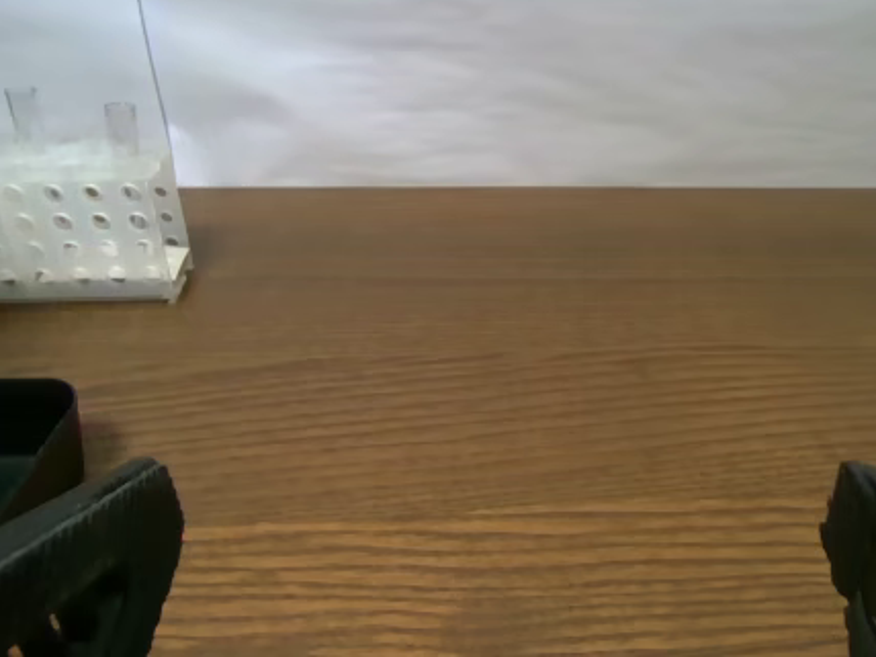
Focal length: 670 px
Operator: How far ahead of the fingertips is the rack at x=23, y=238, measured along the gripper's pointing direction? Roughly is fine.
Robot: 0.28 m
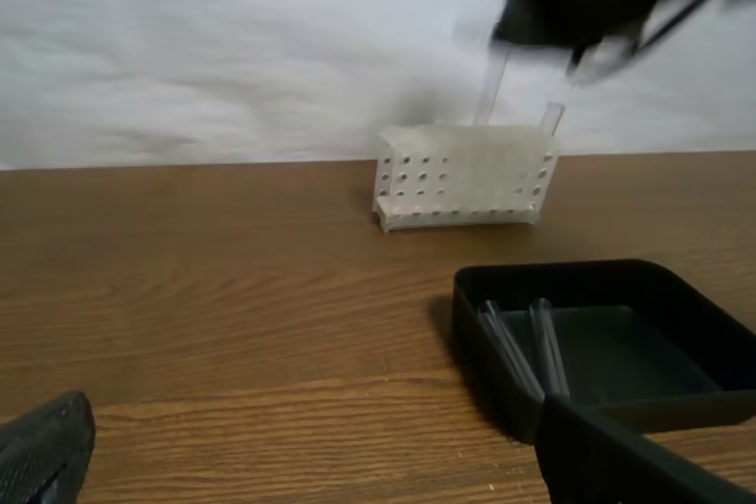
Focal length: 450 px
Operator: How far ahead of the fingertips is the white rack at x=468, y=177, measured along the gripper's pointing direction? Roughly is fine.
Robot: 0.38 m
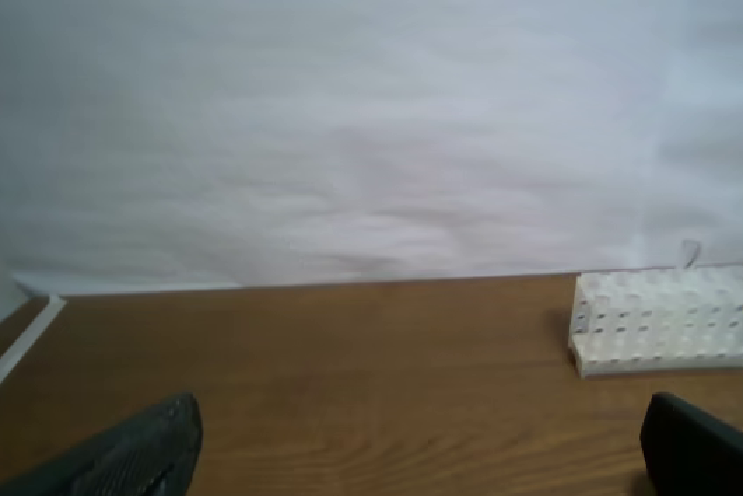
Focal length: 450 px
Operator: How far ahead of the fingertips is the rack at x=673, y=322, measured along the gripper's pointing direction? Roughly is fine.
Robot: 0.30 m
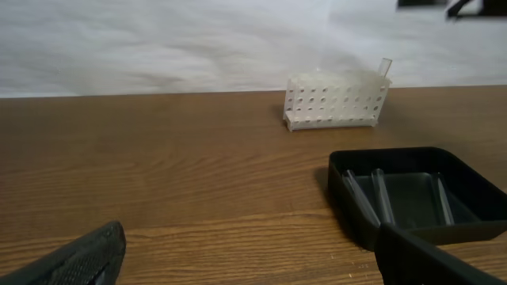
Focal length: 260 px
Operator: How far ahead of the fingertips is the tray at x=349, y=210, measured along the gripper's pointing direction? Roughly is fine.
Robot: 0.16 m
